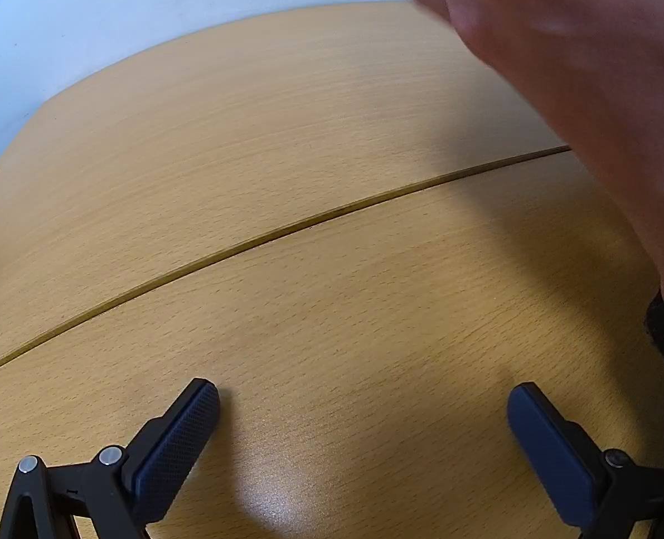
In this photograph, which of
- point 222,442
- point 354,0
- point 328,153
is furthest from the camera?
point 354,0

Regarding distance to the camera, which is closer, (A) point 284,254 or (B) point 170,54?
(A) point 284,254

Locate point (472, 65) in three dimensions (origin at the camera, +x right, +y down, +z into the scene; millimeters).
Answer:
(173, -263, 354)

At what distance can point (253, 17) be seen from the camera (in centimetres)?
63.7

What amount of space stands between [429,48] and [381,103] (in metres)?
0.21

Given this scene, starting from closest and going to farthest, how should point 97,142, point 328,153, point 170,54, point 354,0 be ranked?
point 328,153, point 97,142, point 170,54, point 354,0

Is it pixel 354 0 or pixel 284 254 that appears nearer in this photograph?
pixel 284 254

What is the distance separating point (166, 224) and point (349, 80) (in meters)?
0.23

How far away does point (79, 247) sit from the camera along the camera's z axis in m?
0.21

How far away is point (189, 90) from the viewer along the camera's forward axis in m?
0.37

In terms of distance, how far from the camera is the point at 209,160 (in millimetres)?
255

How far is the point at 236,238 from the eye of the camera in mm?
199

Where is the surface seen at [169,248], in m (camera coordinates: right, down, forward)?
(-0.104, -0.014, 0.200)

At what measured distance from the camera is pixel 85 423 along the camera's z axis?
13.5cm

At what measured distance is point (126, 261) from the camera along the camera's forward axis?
0.20m

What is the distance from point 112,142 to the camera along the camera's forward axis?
31.9 centimetres

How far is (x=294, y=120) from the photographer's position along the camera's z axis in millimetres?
275

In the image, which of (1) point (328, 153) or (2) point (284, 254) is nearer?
(2) point (284, 254)

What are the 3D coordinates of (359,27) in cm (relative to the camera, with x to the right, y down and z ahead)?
(3.7, -41.0, 47.3)

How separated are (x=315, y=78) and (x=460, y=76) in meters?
0.16

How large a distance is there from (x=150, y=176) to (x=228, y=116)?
99mm

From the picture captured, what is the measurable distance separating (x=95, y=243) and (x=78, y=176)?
0.14 metres

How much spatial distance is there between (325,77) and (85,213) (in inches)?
10.83
